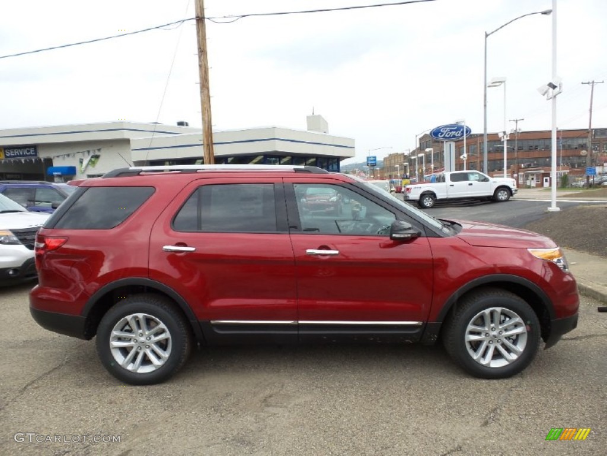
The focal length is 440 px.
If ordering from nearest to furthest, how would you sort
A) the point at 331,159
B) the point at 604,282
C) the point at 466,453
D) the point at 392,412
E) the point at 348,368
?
the point at 466,453 → the point at 392,412 → the point at 348,368 → the point at 604,282 → the point at 331,159

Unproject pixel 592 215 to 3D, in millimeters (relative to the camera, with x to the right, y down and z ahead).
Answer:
(6864, -303, 10477)

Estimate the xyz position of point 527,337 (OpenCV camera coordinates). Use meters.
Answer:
(1.79, 0.88, 3.54)

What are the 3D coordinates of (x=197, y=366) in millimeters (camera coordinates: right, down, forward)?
(-959, 1249, 3996)

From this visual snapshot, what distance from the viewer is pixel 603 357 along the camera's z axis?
3.97 meters

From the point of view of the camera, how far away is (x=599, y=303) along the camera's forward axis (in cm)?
562

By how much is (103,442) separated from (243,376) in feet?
3.91

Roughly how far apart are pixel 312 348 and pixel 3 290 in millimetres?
5699

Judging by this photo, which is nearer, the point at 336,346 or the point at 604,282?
the point at 336,346

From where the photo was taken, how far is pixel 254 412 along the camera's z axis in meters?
3.19

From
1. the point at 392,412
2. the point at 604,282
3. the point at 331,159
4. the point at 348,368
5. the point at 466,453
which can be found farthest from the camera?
the point at 331,159

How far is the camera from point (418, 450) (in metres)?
2.71

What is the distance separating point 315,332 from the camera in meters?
3.54

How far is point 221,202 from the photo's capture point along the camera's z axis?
12.1 ft

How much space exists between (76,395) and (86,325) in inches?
21.4

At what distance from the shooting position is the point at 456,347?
139 inches

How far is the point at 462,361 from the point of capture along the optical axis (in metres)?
3.56

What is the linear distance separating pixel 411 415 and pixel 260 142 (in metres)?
22.6

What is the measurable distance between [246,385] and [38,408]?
1552 millimetres

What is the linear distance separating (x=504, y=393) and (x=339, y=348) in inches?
59.7

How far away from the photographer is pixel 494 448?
8.91ft

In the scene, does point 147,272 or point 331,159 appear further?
point 331,159
